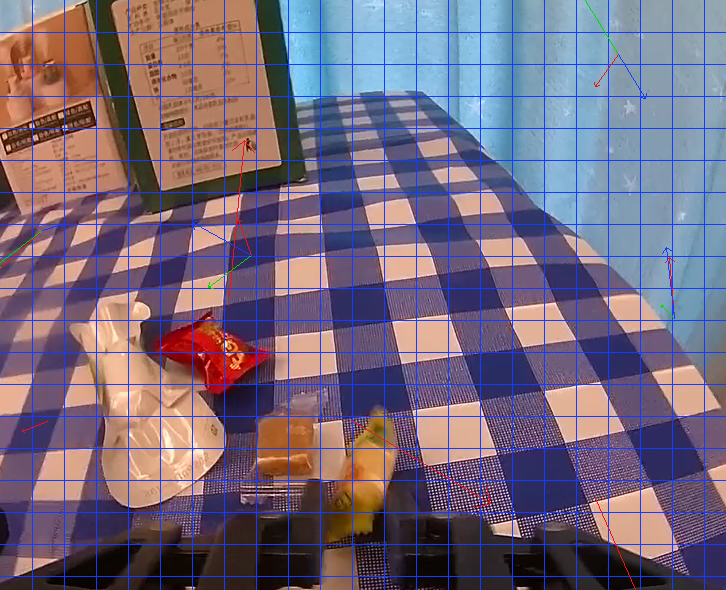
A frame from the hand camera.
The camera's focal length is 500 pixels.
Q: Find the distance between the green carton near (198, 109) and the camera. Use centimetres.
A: Around 32.2cm.
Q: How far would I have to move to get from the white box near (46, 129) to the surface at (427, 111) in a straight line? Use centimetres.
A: That's roughly 37.3cm.
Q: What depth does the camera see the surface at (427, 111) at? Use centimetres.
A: 50.2cm.
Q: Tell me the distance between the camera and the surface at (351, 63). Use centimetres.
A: 57.7cm, roughly.
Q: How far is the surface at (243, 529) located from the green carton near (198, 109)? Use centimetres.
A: About 30.9cm apart.
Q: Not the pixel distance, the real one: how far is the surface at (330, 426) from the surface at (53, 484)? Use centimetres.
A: It's about 12.4cm.
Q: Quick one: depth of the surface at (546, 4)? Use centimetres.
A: About 51.8cm.
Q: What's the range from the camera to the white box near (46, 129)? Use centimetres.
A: It's about 37.7cm away.
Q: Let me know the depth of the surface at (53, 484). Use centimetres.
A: The depth is 17.4cm.
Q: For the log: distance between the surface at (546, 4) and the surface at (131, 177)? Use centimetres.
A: My estimate is 51.0cm.
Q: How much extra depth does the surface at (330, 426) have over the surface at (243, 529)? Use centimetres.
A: That's about 10.8cm.
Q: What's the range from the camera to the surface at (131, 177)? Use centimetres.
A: It's 42.1cm away.
